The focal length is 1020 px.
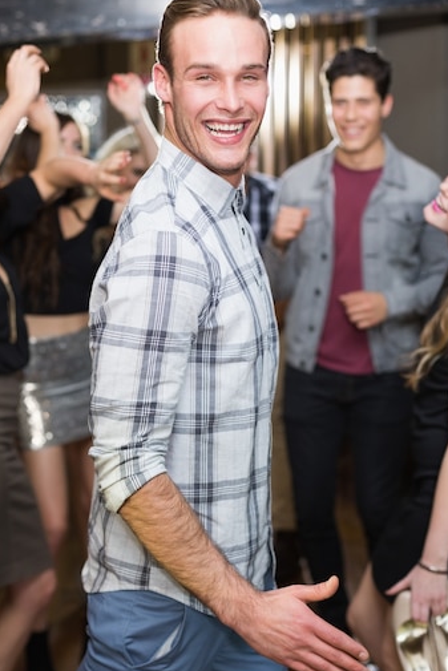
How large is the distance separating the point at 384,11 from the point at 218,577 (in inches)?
86.4

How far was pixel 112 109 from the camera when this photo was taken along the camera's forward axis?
673cm

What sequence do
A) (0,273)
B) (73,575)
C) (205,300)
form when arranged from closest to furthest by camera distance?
(205,300)
(0,273)
(73,575)

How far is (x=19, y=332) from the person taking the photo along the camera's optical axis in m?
2.35

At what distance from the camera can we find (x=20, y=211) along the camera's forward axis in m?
2.55

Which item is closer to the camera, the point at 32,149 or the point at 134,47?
the point at 32,149

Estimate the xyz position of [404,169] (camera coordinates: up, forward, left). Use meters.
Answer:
(0.48, 2.95, -0.52)

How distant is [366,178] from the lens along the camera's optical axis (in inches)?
117

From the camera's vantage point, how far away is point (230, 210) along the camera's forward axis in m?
1.48

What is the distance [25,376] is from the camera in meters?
2.80

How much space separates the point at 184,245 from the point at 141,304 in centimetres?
10

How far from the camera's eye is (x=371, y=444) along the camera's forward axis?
9.42 feet

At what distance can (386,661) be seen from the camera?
2.09 m

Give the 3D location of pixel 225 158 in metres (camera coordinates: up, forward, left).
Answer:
(0.25, 1.43, 0.00)

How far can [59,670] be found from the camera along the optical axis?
2.81m

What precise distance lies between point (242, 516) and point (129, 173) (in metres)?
1.93

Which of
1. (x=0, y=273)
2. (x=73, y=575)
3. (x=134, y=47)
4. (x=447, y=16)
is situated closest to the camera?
(x=0, y=273)

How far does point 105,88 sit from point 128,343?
582cm

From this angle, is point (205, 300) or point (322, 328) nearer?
point (205, 300)

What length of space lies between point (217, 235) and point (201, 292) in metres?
0.12

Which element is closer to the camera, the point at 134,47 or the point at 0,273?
the point at 0,273

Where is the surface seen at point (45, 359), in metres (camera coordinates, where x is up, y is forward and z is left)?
(-0.07, 2.83, 0.50)

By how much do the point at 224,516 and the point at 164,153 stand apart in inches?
20.7
